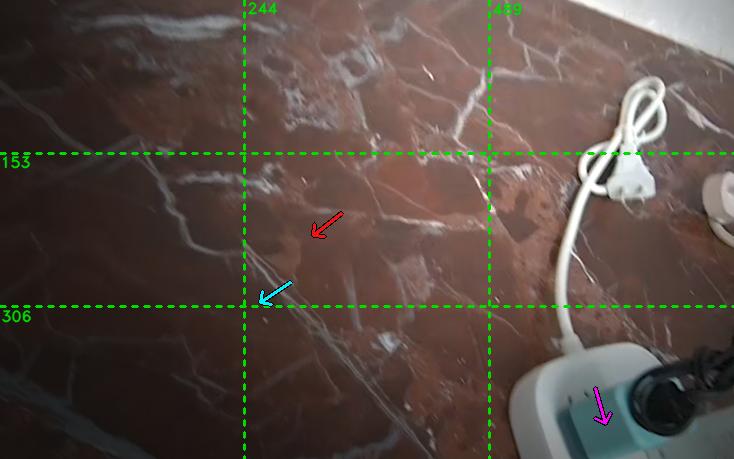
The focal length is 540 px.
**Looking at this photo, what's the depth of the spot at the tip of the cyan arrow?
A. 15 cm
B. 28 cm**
B

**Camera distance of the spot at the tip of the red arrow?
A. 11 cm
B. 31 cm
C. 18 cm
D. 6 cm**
B

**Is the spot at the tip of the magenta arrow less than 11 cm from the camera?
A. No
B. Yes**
A

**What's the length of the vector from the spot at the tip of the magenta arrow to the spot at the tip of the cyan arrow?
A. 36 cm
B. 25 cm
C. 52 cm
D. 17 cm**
D

